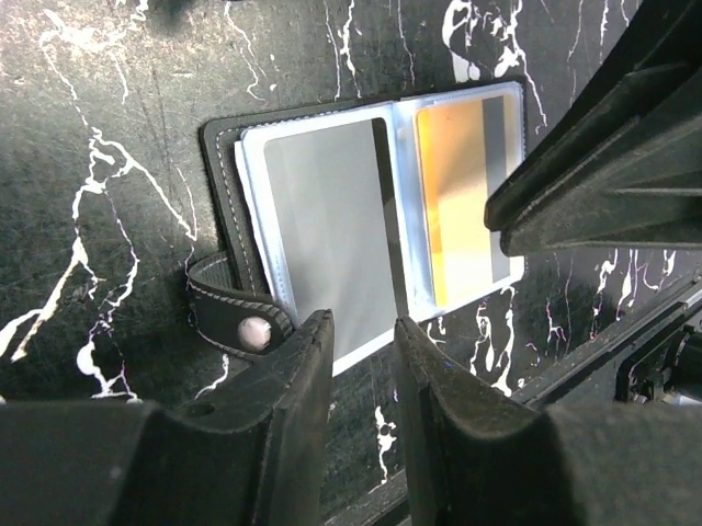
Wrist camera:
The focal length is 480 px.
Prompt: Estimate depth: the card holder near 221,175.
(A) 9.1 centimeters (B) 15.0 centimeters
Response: (B) 15.0 centimeters

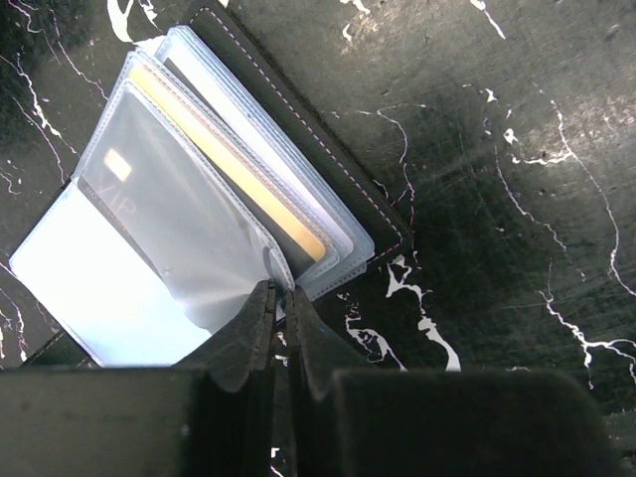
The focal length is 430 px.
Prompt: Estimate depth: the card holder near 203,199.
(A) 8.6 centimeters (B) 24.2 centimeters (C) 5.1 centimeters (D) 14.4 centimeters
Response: (D) 14.4 centimeters

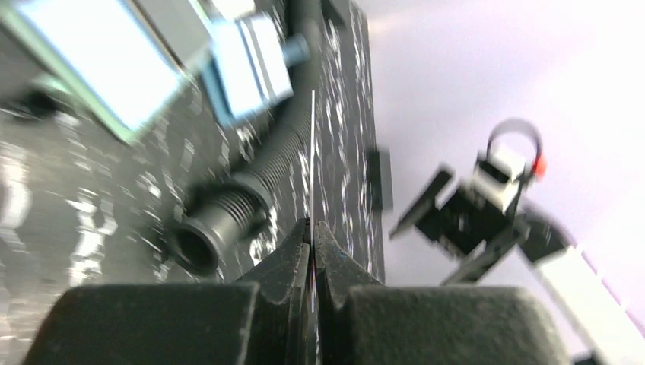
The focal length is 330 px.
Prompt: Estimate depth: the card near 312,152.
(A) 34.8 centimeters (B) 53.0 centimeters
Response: (B) 53.0 centimeters

